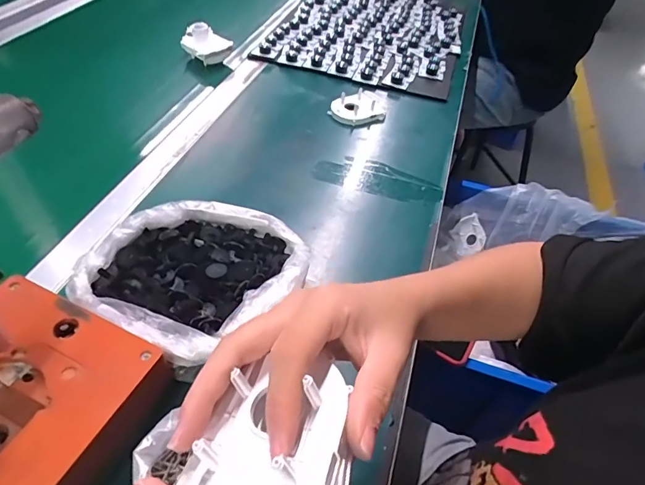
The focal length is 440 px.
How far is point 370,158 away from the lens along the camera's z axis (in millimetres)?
619

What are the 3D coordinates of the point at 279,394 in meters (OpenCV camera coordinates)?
(-0.018, 0.063, 0.181)

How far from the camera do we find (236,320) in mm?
363

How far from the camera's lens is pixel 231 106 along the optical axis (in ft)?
2.189

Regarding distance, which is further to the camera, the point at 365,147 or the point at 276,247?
the point at 365,147

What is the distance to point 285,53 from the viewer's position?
77.1 cm

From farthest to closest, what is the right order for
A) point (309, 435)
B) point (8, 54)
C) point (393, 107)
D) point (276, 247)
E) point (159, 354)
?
point (8, 54) > point (393, 107) > point (276, 247) > point (159, 354) > point (309, 435)

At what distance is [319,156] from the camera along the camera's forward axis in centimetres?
61.7

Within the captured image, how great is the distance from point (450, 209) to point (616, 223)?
285mm

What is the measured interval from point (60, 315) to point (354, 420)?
263 mm

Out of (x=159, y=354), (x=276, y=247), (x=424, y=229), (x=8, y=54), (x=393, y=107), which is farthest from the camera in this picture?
(x=8, y=54)

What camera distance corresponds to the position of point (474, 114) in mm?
1110

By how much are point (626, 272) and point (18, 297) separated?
1.455ft

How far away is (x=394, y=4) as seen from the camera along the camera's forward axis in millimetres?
964

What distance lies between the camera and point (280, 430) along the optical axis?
17.8 centimetres

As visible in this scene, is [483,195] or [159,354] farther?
[483,195]

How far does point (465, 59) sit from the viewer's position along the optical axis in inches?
33.60

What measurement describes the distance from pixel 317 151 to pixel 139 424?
0.414 meters

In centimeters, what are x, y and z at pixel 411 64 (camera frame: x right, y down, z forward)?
(15.7, -31.3, 77.1)

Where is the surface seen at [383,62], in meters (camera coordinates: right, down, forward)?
(0.110, -0.320, 0.785)

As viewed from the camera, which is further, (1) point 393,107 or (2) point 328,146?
(1) point 393,107

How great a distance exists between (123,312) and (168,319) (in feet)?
0.118

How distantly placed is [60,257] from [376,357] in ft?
1.384
